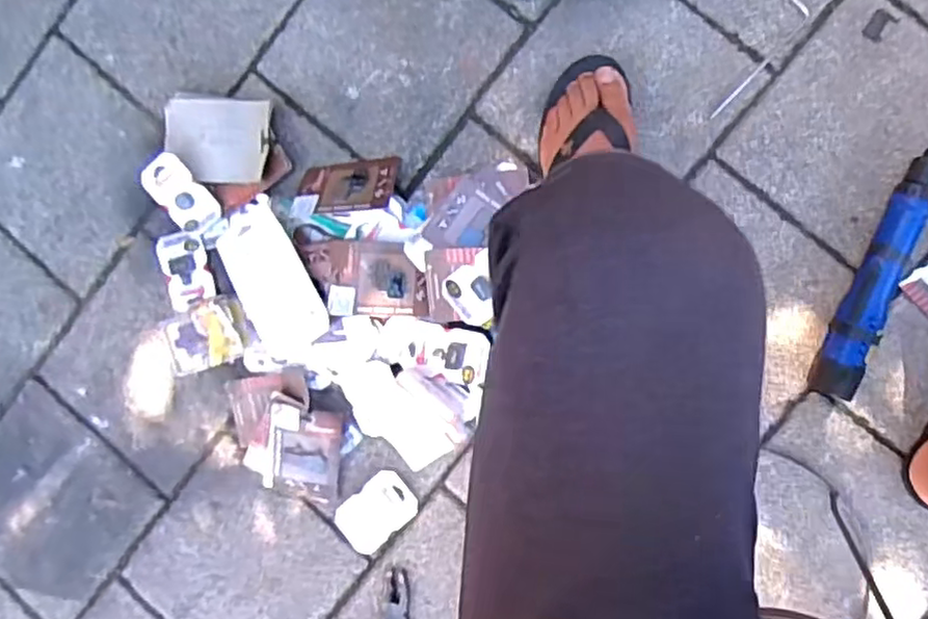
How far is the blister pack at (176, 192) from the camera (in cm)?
83.6
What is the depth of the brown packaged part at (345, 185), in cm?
80.0
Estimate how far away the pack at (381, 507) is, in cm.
82.8
